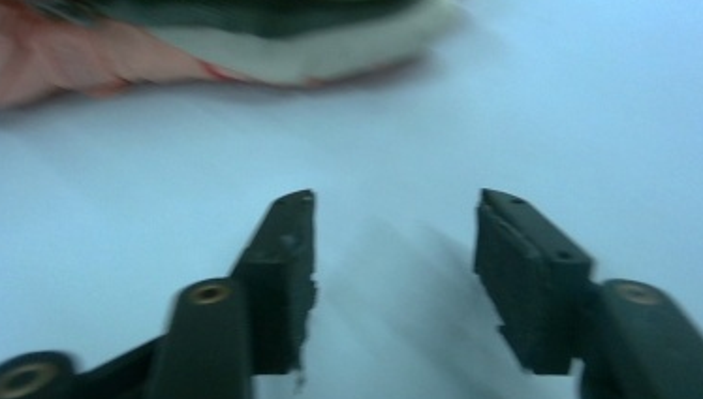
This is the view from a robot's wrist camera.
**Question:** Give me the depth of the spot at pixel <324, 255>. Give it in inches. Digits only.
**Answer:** 5.0

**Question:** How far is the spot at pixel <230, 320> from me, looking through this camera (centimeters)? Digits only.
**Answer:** 6.1

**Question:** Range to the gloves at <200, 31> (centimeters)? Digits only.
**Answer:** 14.9

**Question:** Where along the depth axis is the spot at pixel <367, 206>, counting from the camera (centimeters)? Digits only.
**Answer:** 13.6

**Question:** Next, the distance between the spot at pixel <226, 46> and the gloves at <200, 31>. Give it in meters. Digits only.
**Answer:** 0.011

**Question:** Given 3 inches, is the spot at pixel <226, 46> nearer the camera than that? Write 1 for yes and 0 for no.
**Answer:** 0

